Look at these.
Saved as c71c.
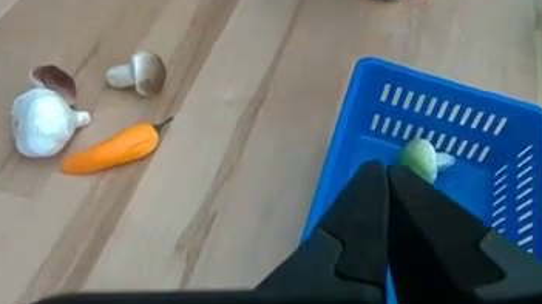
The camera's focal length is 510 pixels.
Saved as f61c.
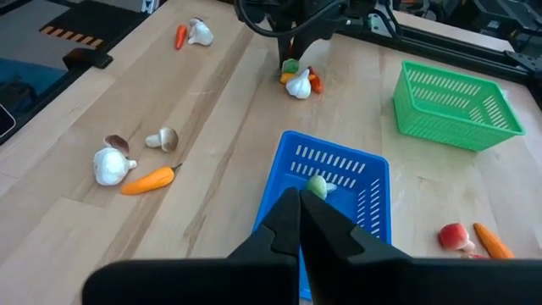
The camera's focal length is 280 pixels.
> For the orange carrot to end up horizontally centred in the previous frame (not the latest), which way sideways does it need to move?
right
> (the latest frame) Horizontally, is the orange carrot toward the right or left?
left
